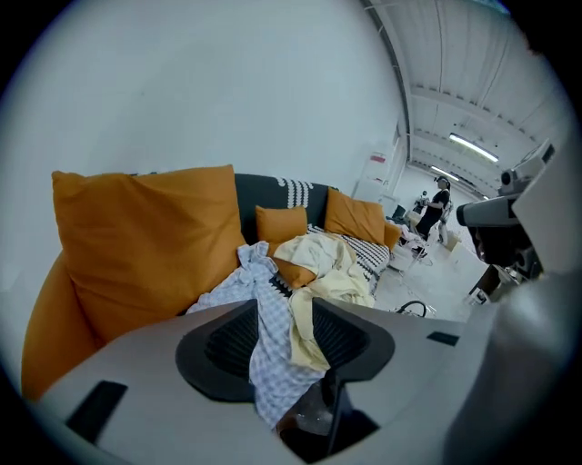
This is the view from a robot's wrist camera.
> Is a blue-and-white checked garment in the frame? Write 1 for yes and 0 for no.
1
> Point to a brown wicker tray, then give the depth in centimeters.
Not found
